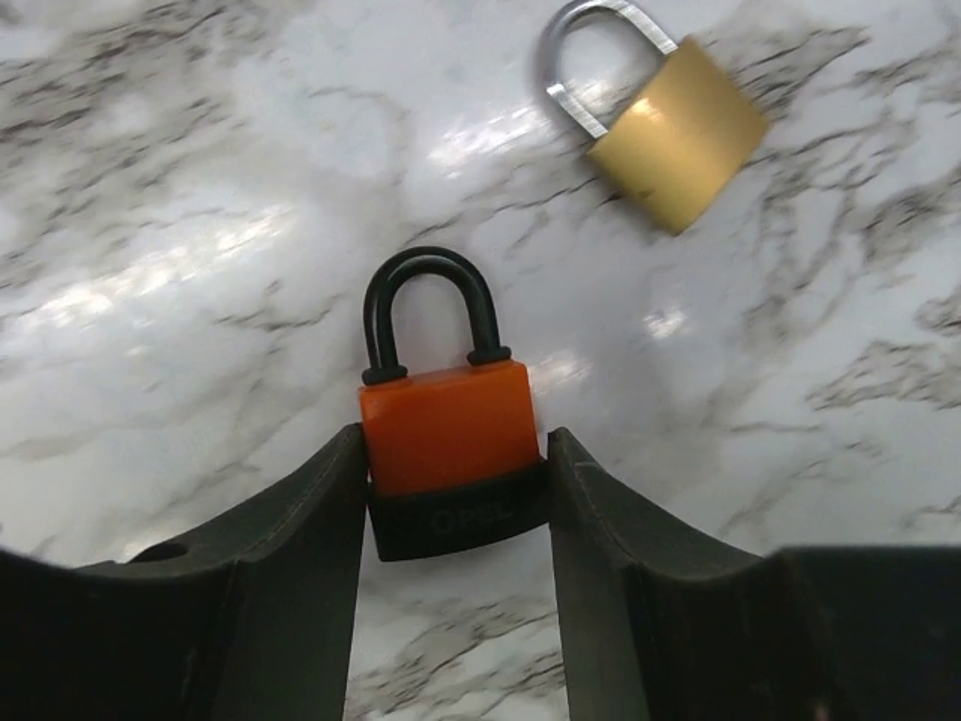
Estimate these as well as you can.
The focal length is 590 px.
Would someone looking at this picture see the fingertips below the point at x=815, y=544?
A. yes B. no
B
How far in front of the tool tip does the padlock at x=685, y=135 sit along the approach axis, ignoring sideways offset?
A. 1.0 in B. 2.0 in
B
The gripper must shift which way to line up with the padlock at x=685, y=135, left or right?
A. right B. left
A
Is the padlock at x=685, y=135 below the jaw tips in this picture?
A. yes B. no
B
